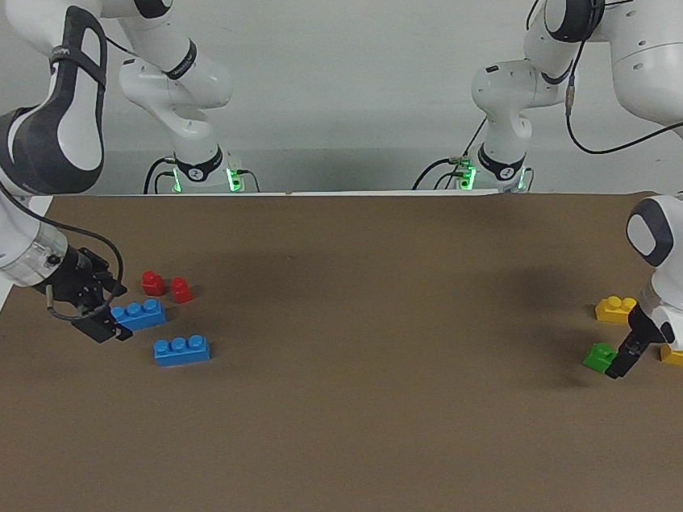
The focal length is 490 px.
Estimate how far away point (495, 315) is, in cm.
104.5
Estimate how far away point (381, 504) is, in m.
0.824
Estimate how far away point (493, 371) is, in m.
0.968
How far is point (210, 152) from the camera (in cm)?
125.8
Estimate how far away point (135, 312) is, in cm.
97.7
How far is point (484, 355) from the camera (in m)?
0.990
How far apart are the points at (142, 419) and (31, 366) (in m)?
0.259
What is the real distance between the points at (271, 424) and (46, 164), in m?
0.550
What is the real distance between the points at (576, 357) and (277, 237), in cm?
69.7
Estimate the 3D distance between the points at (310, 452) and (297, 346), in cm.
21.4
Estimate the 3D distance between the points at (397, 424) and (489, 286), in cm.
38.2
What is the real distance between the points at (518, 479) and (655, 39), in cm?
71.9
